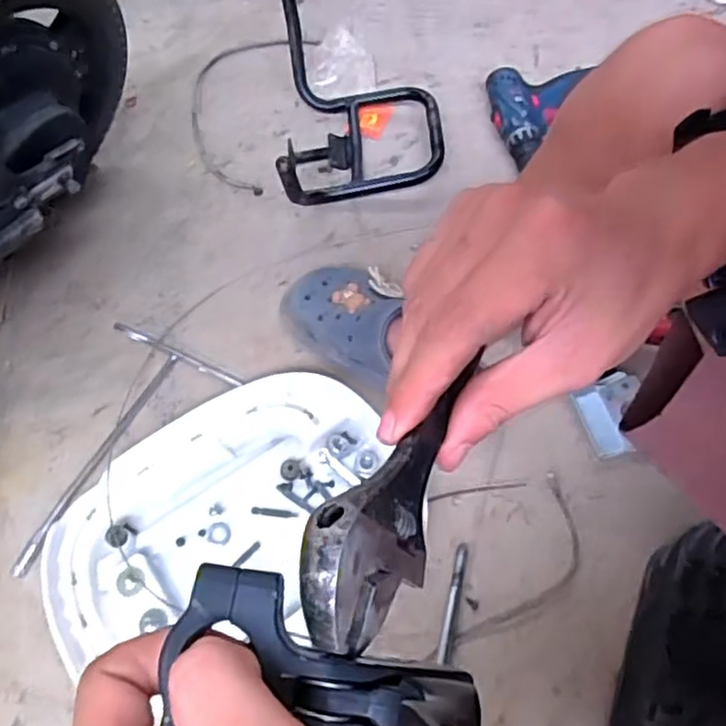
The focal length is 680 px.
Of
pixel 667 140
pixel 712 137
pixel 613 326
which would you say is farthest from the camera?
pixel 667 140

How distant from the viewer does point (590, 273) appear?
224 mm

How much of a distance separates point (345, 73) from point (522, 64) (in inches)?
10.29

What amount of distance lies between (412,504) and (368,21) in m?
0.987

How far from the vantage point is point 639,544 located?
0.685 m

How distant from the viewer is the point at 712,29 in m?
0.361

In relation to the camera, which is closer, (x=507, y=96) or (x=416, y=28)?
(x=507, y=96)

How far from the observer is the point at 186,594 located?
2.138 ft

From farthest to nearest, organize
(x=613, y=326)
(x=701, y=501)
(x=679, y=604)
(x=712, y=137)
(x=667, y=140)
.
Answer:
(x=679, y=604) > (x=701, y=501) > (x=667, y=140) > (x=712, y=137) > (x=613, y=326)

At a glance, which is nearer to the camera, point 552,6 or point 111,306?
point 111,306

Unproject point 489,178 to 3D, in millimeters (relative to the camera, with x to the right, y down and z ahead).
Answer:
(166, -245, 896)

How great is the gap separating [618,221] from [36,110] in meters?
0.636

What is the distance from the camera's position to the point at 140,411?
752 mm

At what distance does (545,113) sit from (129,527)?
71.1cm

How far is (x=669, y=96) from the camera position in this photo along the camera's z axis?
364mm

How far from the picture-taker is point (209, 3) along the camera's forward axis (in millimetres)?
1071

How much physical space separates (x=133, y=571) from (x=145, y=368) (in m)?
0.232

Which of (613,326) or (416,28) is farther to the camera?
(416,28)

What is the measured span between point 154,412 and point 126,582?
18.9 cm

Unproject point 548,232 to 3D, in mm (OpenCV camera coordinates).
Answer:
(58, -41, 215)

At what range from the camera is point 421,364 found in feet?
0.734

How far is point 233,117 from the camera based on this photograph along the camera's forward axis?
949 millimetres

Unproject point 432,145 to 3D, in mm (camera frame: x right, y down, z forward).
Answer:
(89, -283, 873)
